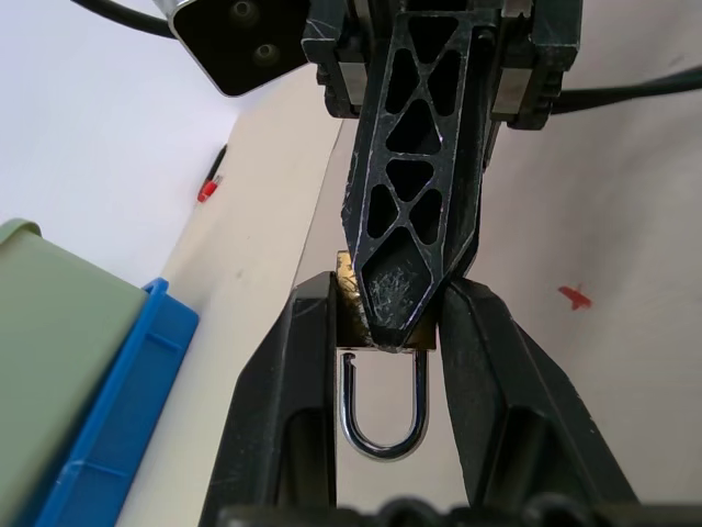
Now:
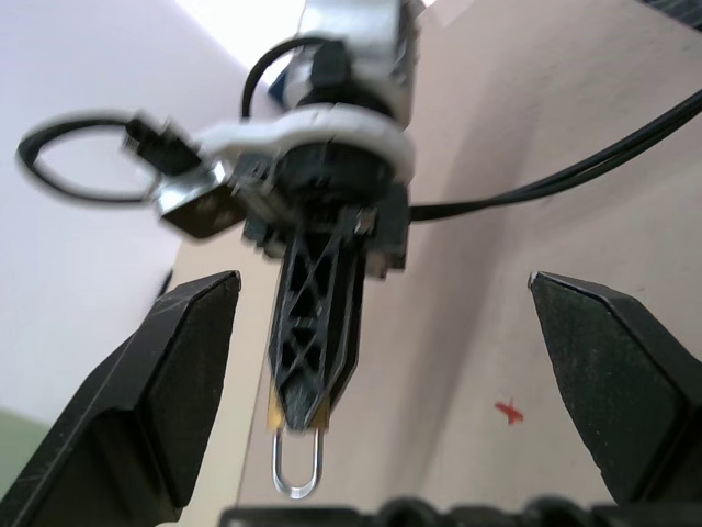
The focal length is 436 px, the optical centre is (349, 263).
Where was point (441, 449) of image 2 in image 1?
hidden
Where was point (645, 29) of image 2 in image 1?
out of view
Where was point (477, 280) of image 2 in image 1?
[563, 158]
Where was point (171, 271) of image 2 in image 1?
[225, 147]
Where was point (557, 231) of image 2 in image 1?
[682, 102]
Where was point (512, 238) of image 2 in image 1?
[617, 112]
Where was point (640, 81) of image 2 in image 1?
out of view
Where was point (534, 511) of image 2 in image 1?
on the gripper
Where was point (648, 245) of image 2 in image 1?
out of view
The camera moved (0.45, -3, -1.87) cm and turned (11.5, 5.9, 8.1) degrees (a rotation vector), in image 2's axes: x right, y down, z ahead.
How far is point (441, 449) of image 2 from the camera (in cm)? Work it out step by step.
Same point in image 1: hidden, so can't triangulate
Depth ≈ 21.3 cm
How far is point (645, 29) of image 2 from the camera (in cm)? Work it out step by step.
Same point in image 1: out of view, so can't triangulate
Depth ≈ 25.5 cm
